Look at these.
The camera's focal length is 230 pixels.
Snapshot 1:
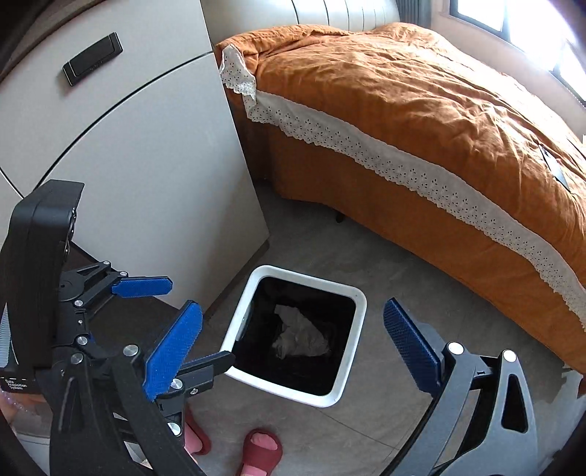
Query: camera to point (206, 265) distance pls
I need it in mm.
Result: 493 millimetres
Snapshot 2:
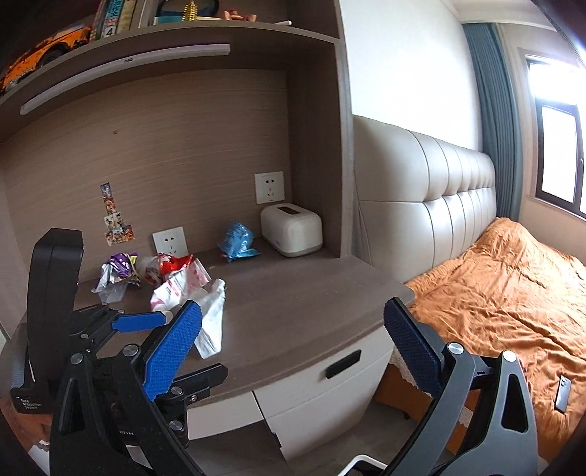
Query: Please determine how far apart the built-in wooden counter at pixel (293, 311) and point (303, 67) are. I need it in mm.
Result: 566 millimetres
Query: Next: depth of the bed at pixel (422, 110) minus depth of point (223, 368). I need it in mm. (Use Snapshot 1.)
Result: 177 millimetres
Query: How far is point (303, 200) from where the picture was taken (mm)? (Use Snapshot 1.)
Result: 683 millimetres
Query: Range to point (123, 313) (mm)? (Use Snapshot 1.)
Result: 609 millimetres
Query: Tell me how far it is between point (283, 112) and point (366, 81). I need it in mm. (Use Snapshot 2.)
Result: 382 millimetres
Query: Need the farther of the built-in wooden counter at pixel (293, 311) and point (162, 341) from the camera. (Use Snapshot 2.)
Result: The built-in wooden counter at pixel (293, 311)
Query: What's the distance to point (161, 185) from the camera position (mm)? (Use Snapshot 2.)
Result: 488 millimetres
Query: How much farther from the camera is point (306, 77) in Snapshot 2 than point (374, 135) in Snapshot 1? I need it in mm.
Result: 95 millimetres
